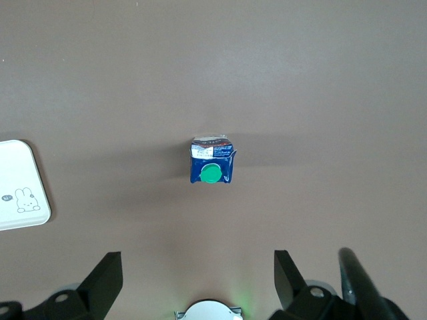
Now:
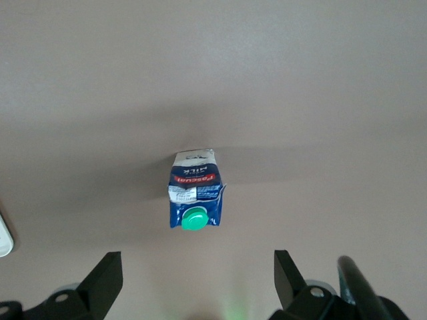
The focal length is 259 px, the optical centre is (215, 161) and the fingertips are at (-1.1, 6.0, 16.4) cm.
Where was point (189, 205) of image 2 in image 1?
[207, 160]
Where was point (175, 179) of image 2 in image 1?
[196, 144]
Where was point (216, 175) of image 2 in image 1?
[228, 143]
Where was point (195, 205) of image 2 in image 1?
[212, 162]
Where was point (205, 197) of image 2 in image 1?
[220, 155]
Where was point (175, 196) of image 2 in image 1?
[196, 152]
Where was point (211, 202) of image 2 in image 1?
[224, 159]
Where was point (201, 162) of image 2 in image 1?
[216, 138]
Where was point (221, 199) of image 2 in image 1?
[232, 161]
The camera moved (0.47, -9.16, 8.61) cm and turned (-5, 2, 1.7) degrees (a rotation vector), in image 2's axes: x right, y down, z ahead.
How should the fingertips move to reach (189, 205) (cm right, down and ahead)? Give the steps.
Same point in image 1: (207, 160)
Lens distortion: small
With the camera's turn undone = (207, 160) rotated by (5, -2, -1.7) degrees = (198, 138)
Disparity in y = 138 − 205 = -67 px
Pixels from centre = 138 − 161 = -23 px
Depth = (focal length × move down − pixels from centre × move ahead) / disparity = (259 × (-9.16) − (-23) × 8.61) / (-67) = (-2372.44 − (-198.03)) / (-67) = -2174.41 / (-67) = 32.5 cm
Right of the camera = (x − centre x) × depth / focal length = (189 − 215) × 32.5 / 259 = -3.3 cm
Down from the camera = (y − centre y) × depth / focal length = (205 − 161) × 32.5 / 259 = 5.5 cm
Offset = (right, down, depth) − fingertips = (-3.3, 5.5, 32.5) − (-1.1, 6.0, 16.4) = (-2.2, -0.5, 16.1) cm
Between the fingers? no
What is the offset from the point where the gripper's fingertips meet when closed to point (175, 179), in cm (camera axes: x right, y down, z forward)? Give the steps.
Same point in image 1: (196, 144)
Lens distortion: small
With the camera's turn undone = (196, 144) rotated by (5, -2, -1.7) degrees = (186, 122)
Disparity in y = 122 − 179 = -57 px
Pixels from centre = 122 − 161 = -39 px
Depth = (focal length × move down − pixels from centre × move ahead) / disparity = (259 × (-9.16) − (-39) × 8.61) / (-57) = (-2372.44 − (-335.79)) / (-57) = -2036.65 / (-57) = 35.7 cm
Right of the camera ≈ -5.4 cm
Down from the camera ≈ 2.6 cm
Offset = (right, down, depth) − fingertips = (-5.4, 2.6, 35.7) − (-1.1, 6.0, 16.4) = (-4.3, -3.4, 19.3) cm
Between the fingers? no
